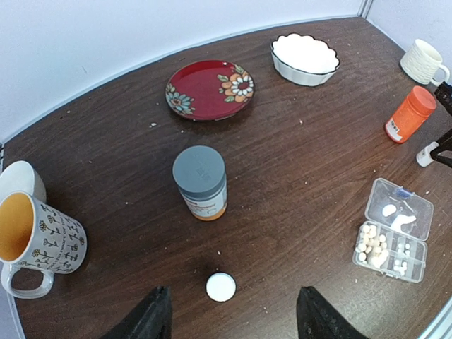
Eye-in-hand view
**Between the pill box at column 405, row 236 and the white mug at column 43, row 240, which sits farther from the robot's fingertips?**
pill box

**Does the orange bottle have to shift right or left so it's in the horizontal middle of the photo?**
left

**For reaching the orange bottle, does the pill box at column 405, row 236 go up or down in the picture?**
up

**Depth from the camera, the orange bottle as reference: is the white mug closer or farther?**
closer

